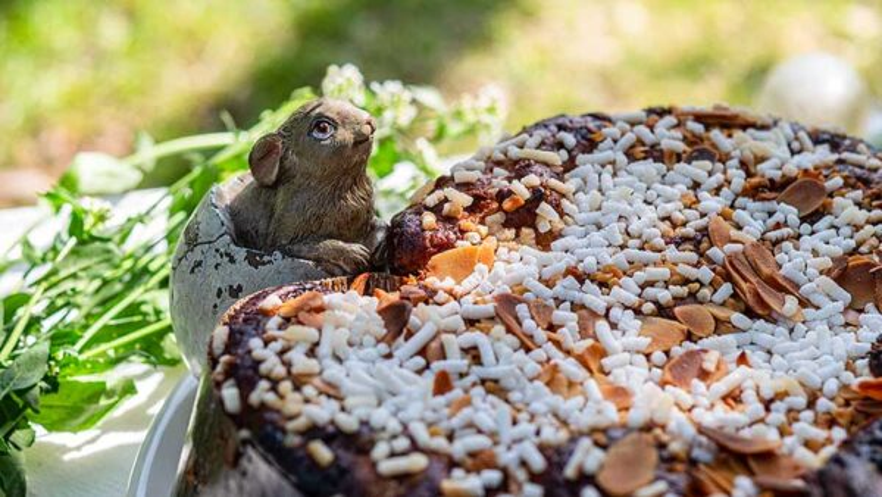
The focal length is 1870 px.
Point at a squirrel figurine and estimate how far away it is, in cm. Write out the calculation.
Location: (313, 190)
Opposite edges: (310, 259), (318, 99)
Apparent size = √((318 − 310)² + (259 − 99)²) = 160 px
Actual size ≈ 4.1 cm
Distance from the camera = focal length × actual size ÷ apparent size = 1870 × 4.1 ÷ 160 = 47.9 cm
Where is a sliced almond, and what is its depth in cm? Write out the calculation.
Location: (740, 441)
Opposite edges: (698, 430), (776, 449)
Apparent size = √((776 − 698)² + (449 − 430)²) = 80 px
Actual size ≈ 1.8 cm
Distance from the camera = focal length × actual size ÷ apparent size = 1870 × 1.8 ÷ 80 = 42.1 cm
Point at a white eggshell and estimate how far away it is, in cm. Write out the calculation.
Location: (221, 272)
Opposite edges: (184, 358), (249, 177)
Apparent size = √((249 − 184)² + (358 − 177)²) = 192 px
Actual size ≈ 5.0 cm
Distance from the camera = focal length × actual size ÷ apparent size = 1870 × 5.0 ÷ 192 = 48.7 cm
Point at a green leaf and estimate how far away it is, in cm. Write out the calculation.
Location: (81, 403)
Opposite edges: (31, 419), (134, 385)
Apparent size = √((134 − 31)² + (419 − 385)²) = 108 px
Actual size ≈ 2.9 cm
Distance from the camera = focal length × actual size ÷ apparent size = 1870 × 2.9 ÷ 108 = 50.2 cm
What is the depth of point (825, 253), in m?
0.477
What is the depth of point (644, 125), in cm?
52.1
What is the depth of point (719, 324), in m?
0.456
